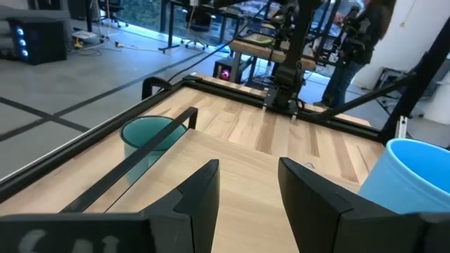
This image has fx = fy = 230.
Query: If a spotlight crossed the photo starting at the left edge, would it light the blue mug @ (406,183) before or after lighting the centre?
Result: After.
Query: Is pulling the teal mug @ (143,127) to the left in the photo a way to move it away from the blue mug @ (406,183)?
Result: Yes.
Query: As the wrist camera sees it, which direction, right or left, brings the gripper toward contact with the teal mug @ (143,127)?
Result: Left.
